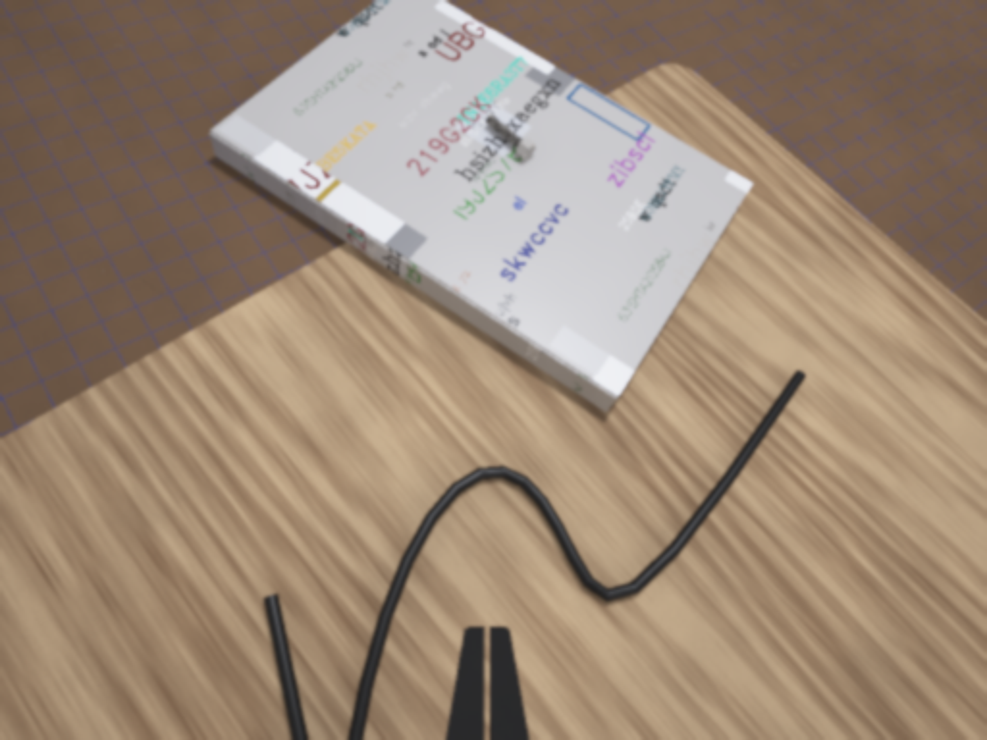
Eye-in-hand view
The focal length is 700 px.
As the gripper's camera sees it, which way, up or down, to aim at the book located at (467, 199)? up
Ignoring left-right and up-down, how far ahead of the fingers along the tool axis is the book located at (467, 199) in cm? Roughly is fine. Don't use digits. twenty-one centimetres
How far the fingers are from the bolt located at (521, 145) in cm? Roughly is fine. Don't use digits. twenty-four centimetres
what sideways move puts the gripper in line with the surface at (349, 343) in cm? Roughly is fine. Don't use digits. left five centimetres
how far r the fingers from the surface at (785, 369)
[cm] Roughly is fine. Don't use digits. twenty-two centimetres
As viewed from the wrist camera, by how much is the surface at (95, 8) above or below the gripper's line in cm? Roughly is fine. Don't use digits. up nine centimetres
Let me know the depth of the surface at (349, 343). [cm] Roughly is fine. Don't use digits. twenty-eight centimetres
which way to nudge the arm for the surface at (95, 8), left or right left
